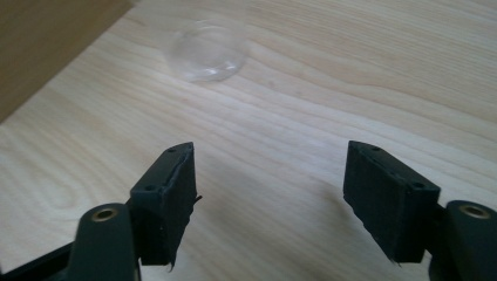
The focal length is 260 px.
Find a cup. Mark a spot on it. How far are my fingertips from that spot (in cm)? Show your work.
Where the fingertips would meet: at (268, 155), depth: about 11.2 cm
Cup: at (197, 26), depth: about 17.0 cm
Forward = object depth - fingertip depth = 17.0 - 11.2 = 5.8 cm
Right of the fingertips: about -4.3 cm
Down from the fingertips: about -8.3 cm
Total distance = sqrt(forward^2 + right^2 + down^2) = sqrt(5.8^2 + (-4.3)^2 + (-8.3)^2) = 11.0 cm
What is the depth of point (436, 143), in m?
0.122
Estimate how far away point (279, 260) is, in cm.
10.3
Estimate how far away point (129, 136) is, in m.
0.135
